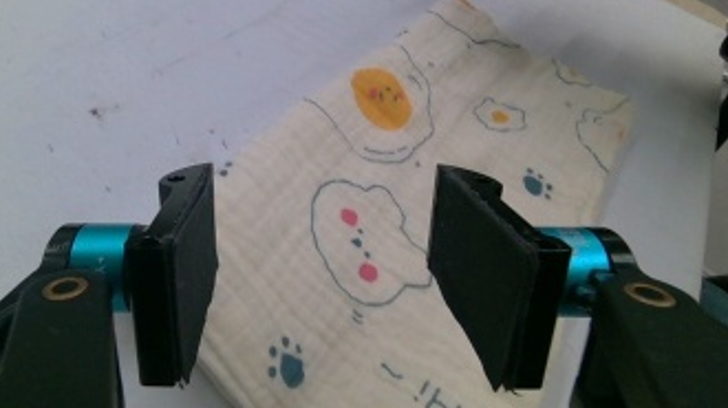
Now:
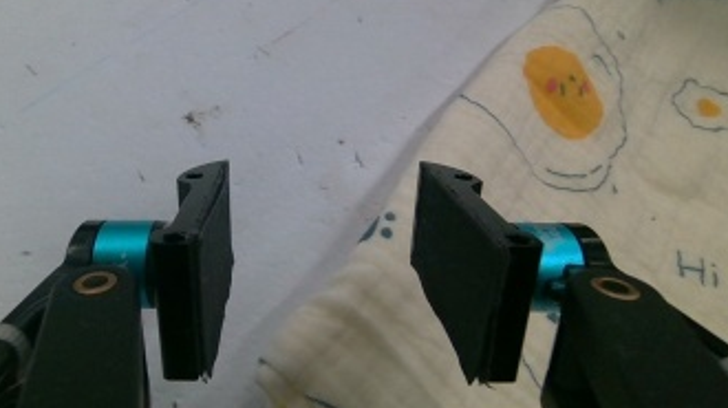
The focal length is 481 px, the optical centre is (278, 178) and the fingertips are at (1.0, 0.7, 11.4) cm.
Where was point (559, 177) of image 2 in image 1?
[373, 153]
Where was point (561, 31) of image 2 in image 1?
[383, 59]
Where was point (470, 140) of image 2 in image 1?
[300, 122]
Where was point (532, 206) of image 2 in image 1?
[349, 170]
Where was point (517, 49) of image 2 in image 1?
[348, 69]
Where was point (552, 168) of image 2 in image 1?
[368, 147]
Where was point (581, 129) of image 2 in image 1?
[395, 123]
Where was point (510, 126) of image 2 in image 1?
[334, 116]
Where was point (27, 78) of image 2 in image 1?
out of view
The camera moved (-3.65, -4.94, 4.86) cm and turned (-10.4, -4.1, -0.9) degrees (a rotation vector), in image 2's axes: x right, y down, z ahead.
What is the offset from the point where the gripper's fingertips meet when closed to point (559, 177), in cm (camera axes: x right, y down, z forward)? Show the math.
In image 1: (373, 153)
Lens distortion: small
Corrected for the turn = (373, 153) rotated by (10.4, 4.1, 0.9) degrees = (414, 64)
Parallax in x = 414 − 559 = -145 px
Pixels from centre = 414 − 278 = 136 px
Depth = (focal length × move right − pixels from centre × move ahead) / parallax = (481 × (-3.65) − 136 × 4.86) / (-145) = (-1755.65 − 660.96) / (-145) = -2416.61 / (-145) = 16.7 cm
Right of the camera = (x − centre x) × depth / focal length = (559 − 278) × 16.7 / 481 = 9.8 cm
Down from the camera = (y − centre y) × depth / focal length = (177 − 178) × 16.7 / 481 = 0.0 cm
From the fingertips = (right, down, depth) − fingertips = (9.8, 0.0, 16.7) − (1.0, 0.7, 11.4) = (8.8, -0.7, 5.3) cm
Between the fingers? no
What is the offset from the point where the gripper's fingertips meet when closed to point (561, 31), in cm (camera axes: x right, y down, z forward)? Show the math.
In image 1: (383, 59)
Lens distortion: small
Corrected for the turn = (383, 59) rotated by (10.4, 4.1, 0.9) degrees = (431, -40)
Parallax in x = 431 − 561 = -130 px
Pixels from centre = 431 − 278 = 153 px
Depth = (focal length × move right − pixels from centre × move ahead) / parallax = (481 × (-3.65) − 153 × 4.86) / (-130) = (-1755.65 − 743.58) / (-130) = -2499.23 / (-130) = 19.2 cm
Right of the camera = (x − centre x) × depth / focal length = (561 − 278) × 19.2 / 481 = 11.3 cm
Down from the camera = (y − centre y) × depth / focal length = (31 − 178) × 19.2 / 481 = -5.9 cm
From the fingertips = (right, down, depth) − fingertips = (11.3, -5.9, 19.2) − (1.0, 0.7, 11.4) = (10.3, -6.6, 7.8) cm
Between the fingers? no
